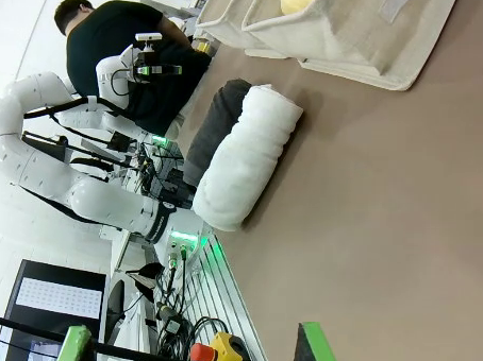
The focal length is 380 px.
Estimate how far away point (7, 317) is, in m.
1.217
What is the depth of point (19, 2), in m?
3.480
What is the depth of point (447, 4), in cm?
27.4
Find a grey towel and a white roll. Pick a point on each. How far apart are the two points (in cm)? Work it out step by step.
Grey towel: at (228, 101), depth ≈ 65.4 cm
White roll: at (235, 179), depth ≈ 51.9 cm
Offset across the image ≈ 16.4 cm
Depth offset = 65.4 - 51.9 = 13.5 cm
Total distance = sqrt(offset across the image^2 + depth offset^2) = sqrt(16.4^2 + 13.5^2) = 21.2 cm
